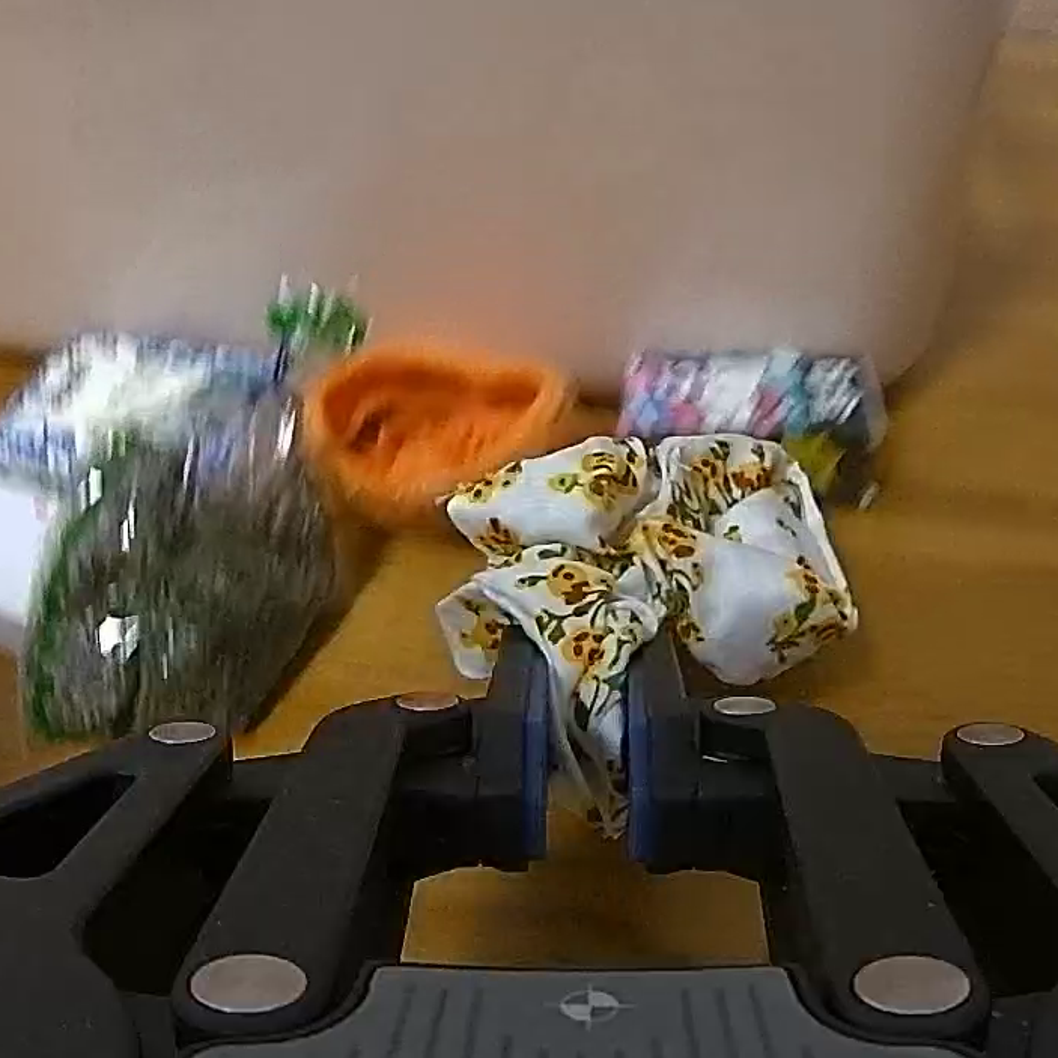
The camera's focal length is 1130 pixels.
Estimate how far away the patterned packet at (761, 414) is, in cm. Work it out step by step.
Physical span ≈ 5.2 cm
Edges: (621, 391), (881, 434)
Apparent span = √((881 − 621)² + (434 − 391)²) = 264 px
Depth = focal length × physical span ÷ apparent span = 1130 × 5.2 ÷ 264 = 22.3 cm
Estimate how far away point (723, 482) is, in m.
0.160
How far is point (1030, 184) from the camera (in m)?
0.343
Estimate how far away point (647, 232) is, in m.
0.217
